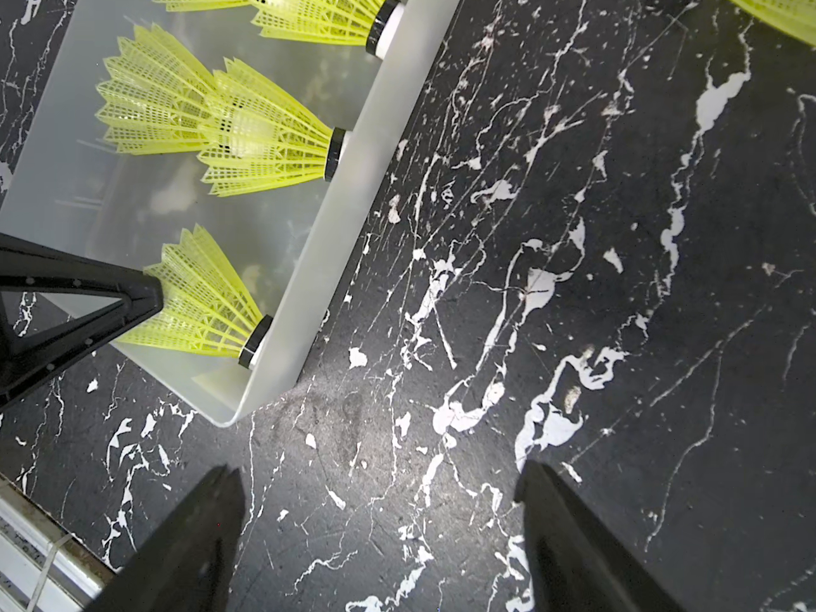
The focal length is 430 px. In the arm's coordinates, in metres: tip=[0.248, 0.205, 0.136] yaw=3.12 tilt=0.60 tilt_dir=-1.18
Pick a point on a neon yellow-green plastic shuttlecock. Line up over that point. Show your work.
Neon yellow-green plastic shuttlecock: pixel (156, 92)
Going straight down, the gripper lands at: (449, 373)
Offset right in the image ≈ -0.137 m
Offset up in the image ≈ 0.128 m
Image right, in the arm's axes = (cos(yaw), sin(yaw)) = (cos(3.12), sin(3.12)) = (-1.000, 0.022)
Image up, in the arm's axes = (-sin(yaw), cos(yaw)) = (-0.022, -1.000)
Move = offset right * image right + offset up * image up = -0.137 * (-1.000, 0.022) + 0.128 * (-0.022, -1.000) = (0.134, -0.131) m
Goal = tip + move = (0.248, 0.205) + (0.134, -0.131) = (0.382, 0.074) m
Distance to move = sqrt(0.134^2 + (-0.131)^2) = 0.187 m
Lined up before moving (within 0.02 m)? 0.187 >= 0.02, so no
